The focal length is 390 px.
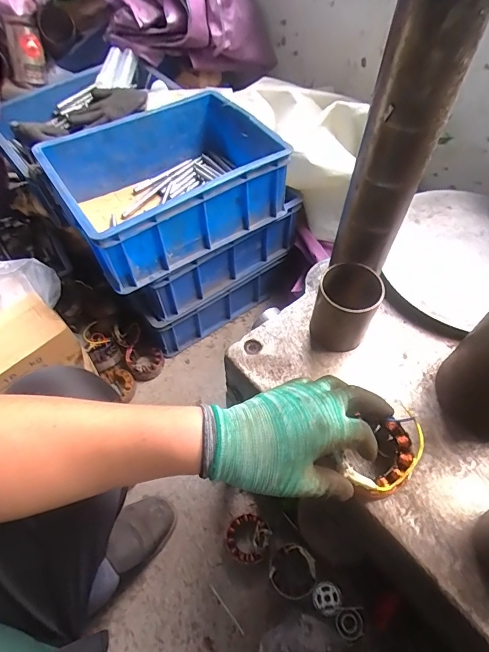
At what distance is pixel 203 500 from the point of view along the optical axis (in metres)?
0.79

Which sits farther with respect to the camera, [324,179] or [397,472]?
[324,179]

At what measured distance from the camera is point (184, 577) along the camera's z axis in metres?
0.72

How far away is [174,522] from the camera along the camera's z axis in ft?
2.51

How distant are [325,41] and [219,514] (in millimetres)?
1148

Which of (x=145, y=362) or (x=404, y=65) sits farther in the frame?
(x=145, y=362)

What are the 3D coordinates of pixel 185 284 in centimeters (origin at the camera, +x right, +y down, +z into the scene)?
(-12.1, -8.5, 82.5)

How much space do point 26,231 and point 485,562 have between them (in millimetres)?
1176

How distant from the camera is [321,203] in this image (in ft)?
2.89

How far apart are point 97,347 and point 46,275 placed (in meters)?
0.22

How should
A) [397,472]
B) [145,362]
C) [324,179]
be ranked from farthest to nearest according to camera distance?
1. [145,362]
2. [324,179]
3. [397,472]

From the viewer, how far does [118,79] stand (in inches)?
39.05

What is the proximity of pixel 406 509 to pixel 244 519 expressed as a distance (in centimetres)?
44.1

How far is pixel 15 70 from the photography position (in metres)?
1.15

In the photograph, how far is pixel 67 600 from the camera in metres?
0.45

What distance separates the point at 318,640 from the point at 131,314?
0.73 m

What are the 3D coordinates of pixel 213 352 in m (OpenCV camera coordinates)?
(-0.078, 0.070, 1.011)

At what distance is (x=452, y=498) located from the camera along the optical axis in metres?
0.39

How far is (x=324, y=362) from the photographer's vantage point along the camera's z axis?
1.572ft

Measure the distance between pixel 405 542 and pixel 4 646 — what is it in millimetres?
354

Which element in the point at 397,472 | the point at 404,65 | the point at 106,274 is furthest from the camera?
the point at 106,274

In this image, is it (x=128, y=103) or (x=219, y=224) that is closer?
(x=219, y=224)

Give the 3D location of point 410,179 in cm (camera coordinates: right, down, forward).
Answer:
(15.4, -13.5, 37.0)
